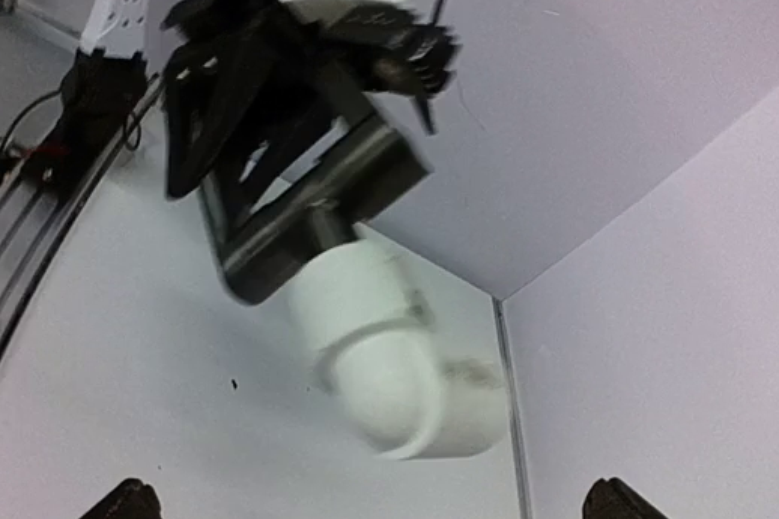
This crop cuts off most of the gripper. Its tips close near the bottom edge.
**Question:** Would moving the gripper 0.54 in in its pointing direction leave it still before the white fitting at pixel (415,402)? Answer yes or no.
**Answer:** yes

